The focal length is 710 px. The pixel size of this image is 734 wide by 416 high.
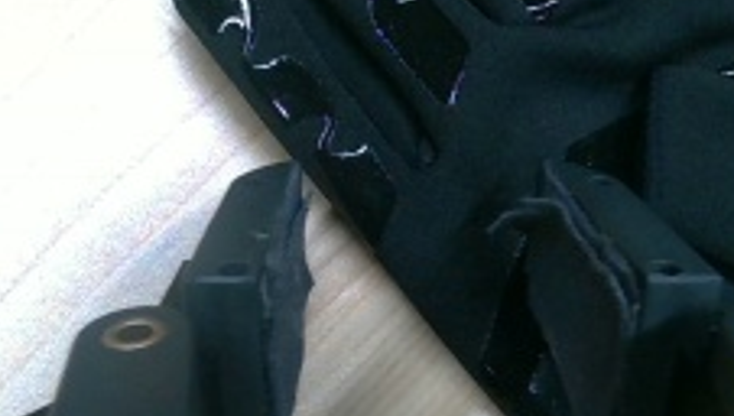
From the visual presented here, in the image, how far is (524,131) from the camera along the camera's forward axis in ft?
0.368

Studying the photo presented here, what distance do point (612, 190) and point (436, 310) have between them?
32 millimetres

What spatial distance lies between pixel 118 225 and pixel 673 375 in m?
0.081

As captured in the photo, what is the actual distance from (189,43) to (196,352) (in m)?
0.068

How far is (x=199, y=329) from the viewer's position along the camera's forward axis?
0.073 m

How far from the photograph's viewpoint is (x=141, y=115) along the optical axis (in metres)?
0.116

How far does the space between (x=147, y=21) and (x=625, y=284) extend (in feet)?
0.297

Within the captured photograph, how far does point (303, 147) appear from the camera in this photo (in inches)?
4.21

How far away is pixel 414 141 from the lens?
0.109 metres

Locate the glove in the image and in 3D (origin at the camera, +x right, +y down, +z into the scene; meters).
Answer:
(696, 118), at (0.058, -0.016, 0.124)

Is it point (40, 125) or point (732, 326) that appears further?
point (40, 125)

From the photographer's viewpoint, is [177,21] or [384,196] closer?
[384,196]

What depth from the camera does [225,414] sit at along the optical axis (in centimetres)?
7.4

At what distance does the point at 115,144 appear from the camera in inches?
4.48

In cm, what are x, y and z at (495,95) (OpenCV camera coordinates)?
(2.0, -1.8, 11.3)

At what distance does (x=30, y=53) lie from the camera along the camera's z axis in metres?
0.117

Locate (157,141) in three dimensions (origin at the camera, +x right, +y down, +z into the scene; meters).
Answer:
(-0.034, -0.011, 0.115)
